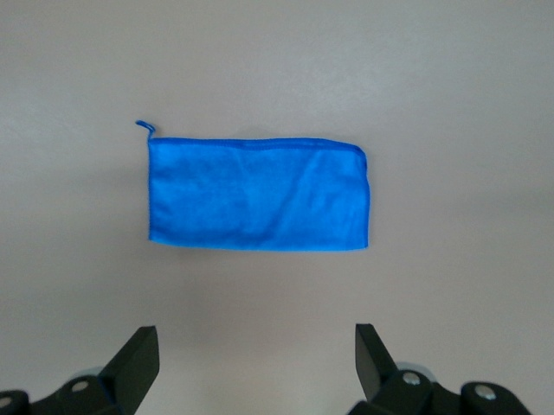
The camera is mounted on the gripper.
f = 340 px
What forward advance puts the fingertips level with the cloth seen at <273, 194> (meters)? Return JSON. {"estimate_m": 0.288}
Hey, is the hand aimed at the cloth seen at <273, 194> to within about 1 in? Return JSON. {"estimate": false}
